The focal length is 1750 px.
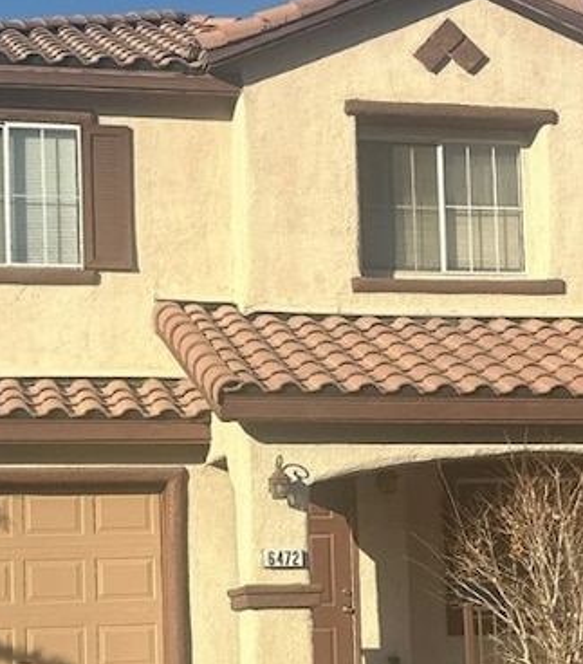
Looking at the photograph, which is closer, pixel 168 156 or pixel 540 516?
pixel 540 516

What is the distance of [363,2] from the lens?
15989mm

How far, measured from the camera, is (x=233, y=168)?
16038 mm

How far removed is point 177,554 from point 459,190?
4.35 metres

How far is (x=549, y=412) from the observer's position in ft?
46.3

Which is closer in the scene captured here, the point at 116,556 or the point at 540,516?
the point at 540,516

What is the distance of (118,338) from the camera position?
51.2 ft

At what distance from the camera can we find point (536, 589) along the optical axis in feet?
37.7

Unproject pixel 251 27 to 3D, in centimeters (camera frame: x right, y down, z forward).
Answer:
(-35, -268, 1558)

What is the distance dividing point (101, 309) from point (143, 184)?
1210 mm

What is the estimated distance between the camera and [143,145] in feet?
52.3

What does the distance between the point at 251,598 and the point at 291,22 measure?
5378mm

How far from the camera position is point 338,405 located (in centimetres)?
1357

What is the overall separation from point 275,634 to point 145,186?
4633 mm

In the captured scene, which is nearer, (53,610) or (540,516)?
(540,516)

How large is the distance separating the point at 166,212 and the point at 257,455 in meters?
3.26

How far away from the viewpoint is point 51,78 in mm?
15564

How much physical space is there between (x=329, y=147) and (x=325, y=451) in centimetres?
333

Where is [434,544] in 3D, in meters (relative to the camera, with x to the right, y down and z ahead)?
(1.29, 1.92, 15.78)

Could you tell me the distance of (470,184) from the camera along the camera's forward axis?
54.0ft

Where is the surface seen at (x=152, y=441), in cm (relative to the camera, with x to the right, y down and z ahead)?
(-118, 93, 1484)
